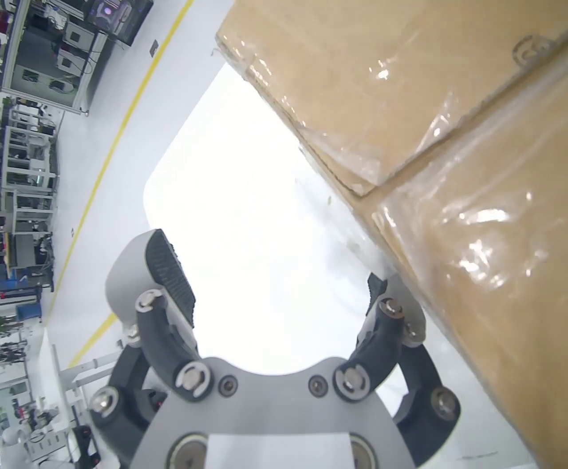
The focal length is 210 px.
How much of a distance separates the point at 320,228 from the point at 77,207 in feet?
12.143

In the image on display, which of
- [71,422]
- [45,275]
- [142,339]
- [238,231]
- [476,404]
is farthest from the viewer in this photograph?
[45,275]

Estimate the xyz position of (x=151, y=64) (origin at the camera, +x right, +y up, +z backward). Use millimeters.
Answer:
(-1054, 1441, -1676)

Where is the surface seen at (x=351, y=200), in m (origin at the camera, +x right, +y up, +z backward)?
(0.023, 0.011, -0.064)

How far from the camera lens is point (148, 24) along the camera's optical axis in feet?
5.733

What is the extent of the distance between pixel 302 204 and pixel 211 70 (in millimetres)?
1482

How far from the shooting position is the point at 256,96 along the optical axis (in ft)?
0.969

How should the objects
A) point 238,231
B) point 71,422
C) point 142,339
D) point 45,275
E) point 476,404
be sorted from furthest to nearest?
point 45,275 > point 71,422 > point 238,231 > point 476,404 > point 142,339

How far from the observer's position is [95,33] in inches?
78.17

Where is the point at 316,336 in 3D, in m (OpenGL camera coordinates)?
(0.046, -0.118, -0.250)

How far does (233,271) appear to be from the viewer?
0.323 metres

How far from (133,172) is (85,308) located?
2.001m

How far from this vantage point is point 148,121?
1675 millimetres

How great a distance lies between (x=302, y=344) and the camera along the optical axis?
10.24 inches

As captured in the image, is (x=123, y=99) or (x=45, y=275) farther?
(x=45, y=275)

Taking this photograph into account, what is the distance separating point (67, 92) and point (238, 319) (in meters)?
3.722

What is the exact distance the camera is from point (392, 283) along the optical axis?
9.3cm

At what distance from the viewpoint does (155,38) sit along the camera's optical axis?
5.434 feet

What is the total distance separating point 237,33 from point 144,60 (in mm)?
2485

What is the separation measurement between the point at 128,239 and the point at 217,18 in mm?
1801

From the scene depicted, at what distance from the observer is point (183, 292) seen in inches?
4.15

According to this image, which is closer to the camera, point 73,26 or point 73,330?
point 73,26

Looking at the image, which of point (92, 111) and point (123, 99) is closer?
point (123, 99)
